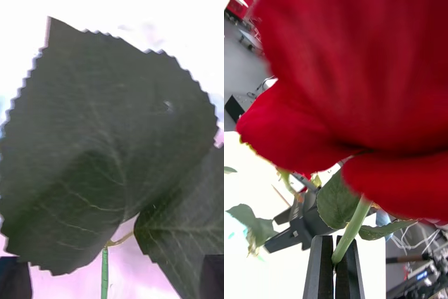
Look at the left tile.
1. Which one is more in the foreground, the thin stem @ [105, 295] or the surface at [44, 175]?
the surface at [44, 175]
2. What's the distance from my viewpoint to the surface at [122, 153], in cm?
~10.0 cm
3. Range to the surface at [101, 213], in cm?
~10.5 cm
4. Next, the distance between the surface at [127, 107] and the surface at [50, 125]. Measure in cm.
~2.7 cm
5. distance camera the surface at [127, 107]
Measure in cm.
~9.8 cm
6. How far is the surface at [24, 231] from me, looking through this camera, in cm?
~9.4 cm
